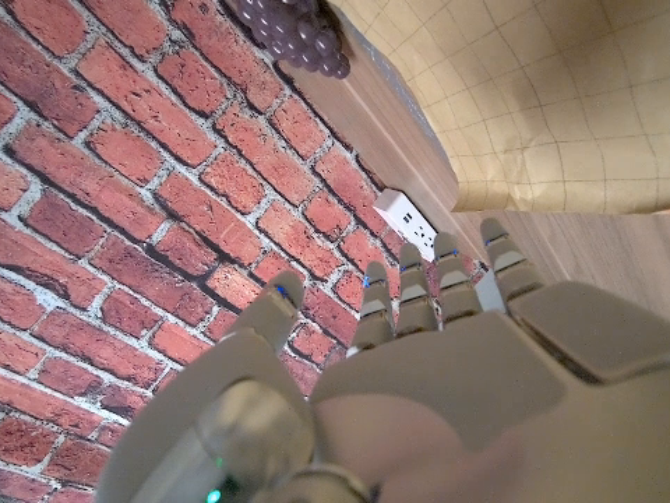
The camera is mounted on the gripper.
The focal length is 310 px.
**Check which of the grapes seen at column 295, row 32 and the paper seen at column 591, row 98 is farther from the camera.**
The grapes, I'd say.

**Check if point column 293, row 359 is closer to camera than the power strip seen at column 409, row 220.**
no

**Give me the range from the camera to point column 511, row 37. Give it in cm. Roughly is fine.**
16 centimeters or so.

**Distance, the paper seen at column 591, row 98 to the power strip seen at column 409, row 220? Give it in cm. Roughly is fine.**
Around 39 centimeters.

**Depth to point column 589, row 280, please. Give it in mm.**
Estimated at 288 millimeters.

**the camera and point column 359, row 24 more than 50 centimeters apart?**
no

